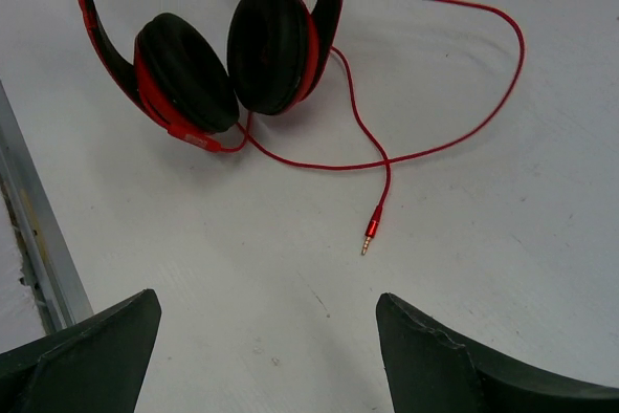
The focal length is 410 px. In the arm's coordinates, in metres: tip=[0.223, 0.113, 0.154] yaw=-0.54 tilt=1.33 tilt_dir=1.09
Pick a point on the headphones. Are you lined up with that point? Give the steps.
Headphones: pixel (177, 81)
Where the gripper would land, going straight down: (320, 370)
Offset right in the picture ~ -0.078 m
Offset up in the picture ~ 0.176 m
Picture right, in the arm's axes = (cos(yaw), sin(yaw)) = (cos(-0.54), sin(-0.54)) = (0.858, -0.514)
Picture up, in the arm's axes = (-sin(yaw), cos(yaw)) = (0.514, 0.858)
Move = offset right * picture right + offset up * picture up = -0.078 * (0.858, -0.514) + 0.176 * (0.514, 0.858) = (0.024, 0.191) m
Target = tip + move = (0.223, 0.113) + (0.024, 0.191) = (0.247, 0.304) m
Distance to move = sqrt(0.024**2 + 0.191**2) = 0.193 m
Lined up (within 0.02 m)? 0.193 >= 0.02, so no
